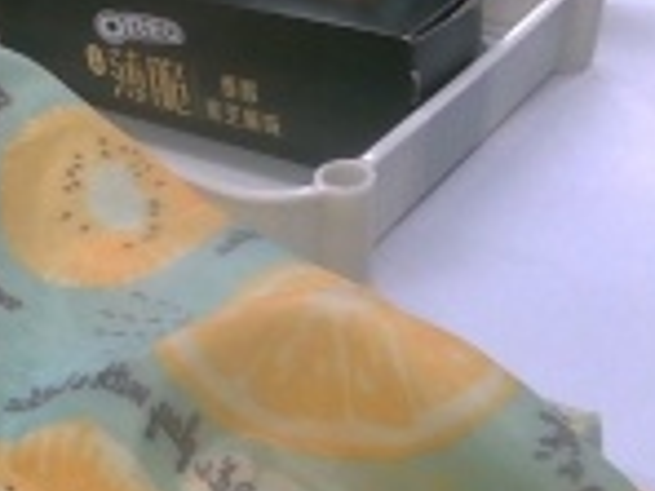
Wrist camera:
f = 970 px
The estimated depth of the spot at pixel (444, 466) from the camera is 12 centimetres.
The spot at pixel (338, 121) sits 31 centimetres from the camera.
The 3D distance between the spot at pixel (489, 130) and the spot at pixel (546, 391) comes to 12 centimetres.
